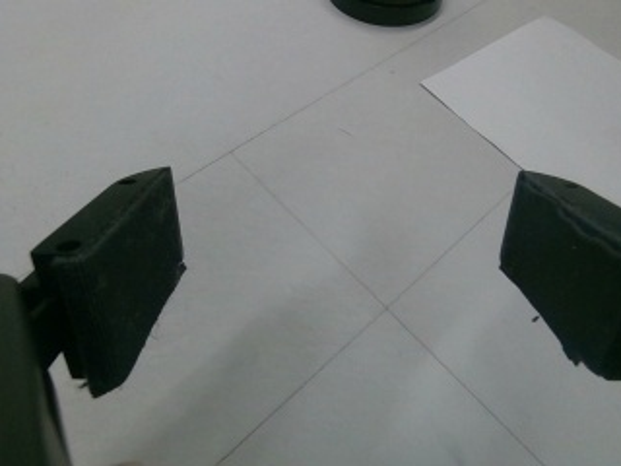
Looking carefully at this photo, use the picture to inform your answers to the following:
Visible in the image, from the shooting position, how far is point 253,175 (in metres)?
0.170

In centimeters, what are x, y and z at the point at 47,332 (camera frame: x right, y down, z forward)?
(-4.3, 1.6, 6.8)

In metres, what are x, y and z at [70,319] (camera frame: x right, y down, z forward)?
(-0.039, 0.014, 0.069)

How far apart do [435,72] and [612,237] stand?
162 mm

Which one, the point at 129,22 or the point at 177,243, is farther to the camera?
the point at 129,22

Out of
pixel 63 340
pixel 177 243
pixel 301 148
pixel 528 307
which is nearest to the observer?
pixel 63 340

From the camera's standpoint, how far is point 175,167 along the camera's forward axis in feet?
0.558

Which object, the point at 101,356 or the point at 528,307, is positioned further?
the point at 528,307

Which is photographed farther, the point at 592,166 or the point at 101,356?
the point at 592,166

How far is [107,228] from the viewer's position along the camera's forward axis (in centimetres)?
7.3

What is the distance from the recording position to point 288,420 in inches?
4.88

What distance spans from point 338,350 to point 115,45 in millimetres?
181

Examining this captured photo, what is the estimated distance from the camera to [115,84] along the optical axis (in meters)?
0.192

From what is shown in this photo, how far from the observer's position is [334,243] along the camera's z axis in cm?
15.6

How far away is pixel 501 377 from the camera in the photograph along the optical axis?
0.134 metres

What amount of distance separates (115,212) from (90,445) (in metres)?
0.079

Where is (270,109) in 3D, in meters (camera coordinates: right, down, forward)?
(-0.018, -0.056, 0.189)

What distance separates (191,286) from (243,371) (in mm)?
35

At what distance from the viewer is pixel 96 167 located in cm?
16.7

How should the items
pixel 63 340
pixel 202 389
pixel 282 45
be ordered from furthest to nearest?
pixel 282 45 → pixel 202 389 → pixel 63 340

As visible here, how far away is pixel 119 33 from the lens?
0.210m

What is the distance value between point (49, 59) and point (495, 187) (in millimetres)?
212

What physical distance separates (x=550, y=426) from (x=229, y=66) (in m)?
0.194
